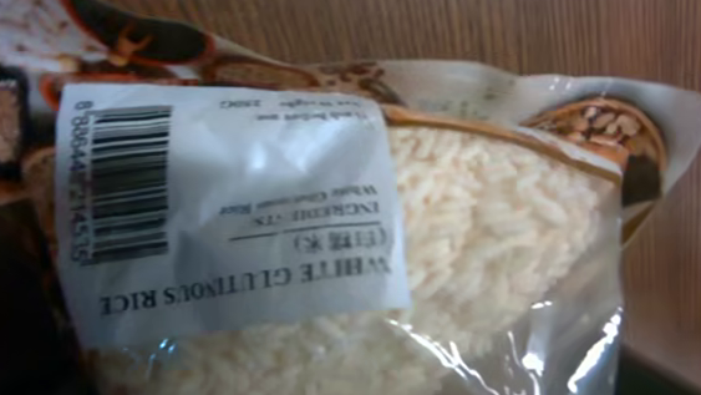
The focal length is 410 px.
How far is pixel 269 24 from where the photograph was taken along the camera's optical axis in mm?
87

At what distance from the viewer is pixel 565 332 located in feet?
0.226

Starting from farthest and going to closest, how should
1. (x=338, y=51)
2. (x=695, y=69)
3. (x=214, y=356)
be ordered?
(x=695, y=69) → (x=338, y=51) → (x=214, y=356)

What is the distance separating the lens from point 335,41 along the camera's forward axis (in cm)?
9.2

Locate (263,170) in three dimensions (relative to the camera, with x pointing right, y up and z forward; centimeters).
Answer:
(-1.3, 0.4, 6.2)

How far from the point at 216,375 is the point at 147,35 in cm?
6.4

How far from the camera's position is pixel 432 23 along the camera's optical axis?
96 millimetres

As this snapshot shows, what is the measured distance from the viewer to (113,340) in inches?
2.32

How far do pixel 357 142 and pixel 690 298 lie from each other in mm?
173

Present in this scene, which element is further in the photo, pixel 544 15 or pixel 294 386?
pixel 544 15

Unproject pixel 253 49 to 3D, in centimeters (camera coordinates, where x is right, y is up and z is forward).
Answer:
(-2.1, 3.2, 8.8)

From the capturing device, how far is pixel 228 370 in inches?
2.35

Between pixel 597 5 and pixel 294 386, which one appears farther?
pixel 597 5

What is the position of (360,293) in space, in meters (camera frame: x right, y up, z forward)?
(0.002, -0.014, 0.060)

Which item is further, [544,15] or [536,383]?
[544,15]

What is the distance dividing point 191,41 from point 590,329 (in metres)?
0.093

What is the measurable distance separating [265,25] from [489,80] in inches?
2.21

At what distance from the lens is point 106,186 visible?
6.0cm

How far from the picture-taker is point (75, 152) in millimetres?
61

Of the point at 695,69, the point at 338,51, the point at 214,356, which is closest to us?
the point at 214,356

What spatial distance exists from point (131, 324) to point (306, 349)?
26 millimetres

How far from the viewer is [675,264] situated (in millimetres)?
150

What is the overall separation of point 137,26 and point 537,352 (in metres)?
0.094
